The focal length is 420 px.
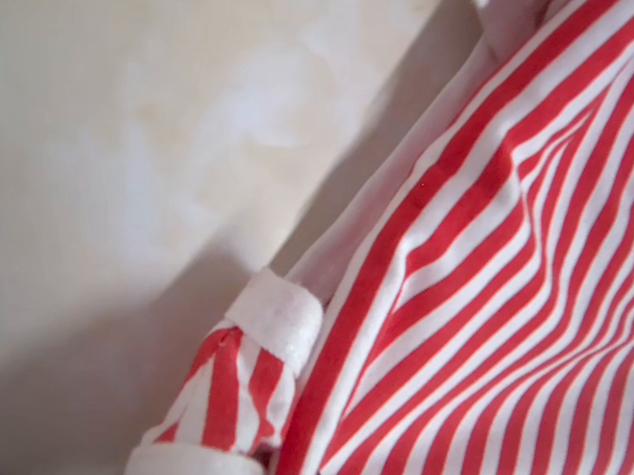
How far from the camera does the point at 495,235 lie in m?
0.113

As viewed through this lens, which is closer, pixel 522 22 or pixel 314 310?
pixel 314 310

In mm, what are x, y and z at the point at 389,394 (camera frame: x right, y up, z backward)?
(19, -39, -112)

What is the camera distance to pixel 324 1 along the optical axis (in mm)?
94

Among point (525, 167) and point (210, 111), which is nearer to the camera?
point (210, 111)

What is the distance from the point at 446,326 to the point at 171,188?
0.078m

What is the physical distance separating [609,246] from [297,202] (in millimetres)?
110

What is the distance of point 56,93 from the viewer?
0.225 feet

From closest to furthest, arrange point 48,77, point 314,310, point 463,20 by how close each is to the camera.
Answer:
1. point 48,77
2. point 314,310
3. point 463,20

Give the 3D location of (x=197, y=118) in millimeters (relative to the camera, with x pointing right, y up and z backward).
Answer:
(-24, 22, -82)

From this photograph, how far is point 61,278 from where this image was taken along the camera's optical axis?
72mm

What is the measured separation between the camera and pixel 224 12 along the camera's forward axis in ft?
0.270

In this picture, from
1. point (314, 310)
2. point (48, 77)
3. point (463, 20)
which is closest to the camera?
point (48, 77)

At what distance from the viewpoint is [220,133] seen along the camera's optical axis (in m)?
0.085

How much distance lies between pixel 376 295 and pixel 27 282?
0.231 feet

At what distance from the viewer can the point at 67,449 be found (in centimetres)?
7.6

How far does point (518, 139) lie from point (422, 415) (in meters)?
0.072

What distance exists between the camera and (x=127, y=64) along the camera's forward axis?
0.074m

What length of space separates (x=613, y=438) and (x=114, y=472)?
17.9cm

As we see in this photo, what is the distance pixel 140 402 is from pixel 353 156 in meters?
0.070

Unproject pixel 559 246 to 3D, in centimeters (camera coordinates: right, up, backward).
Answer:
(7.1, -0.3, -13.5)

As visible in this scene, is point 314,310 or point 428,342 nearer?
point 314,310

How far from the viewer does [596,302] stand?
0.149 m
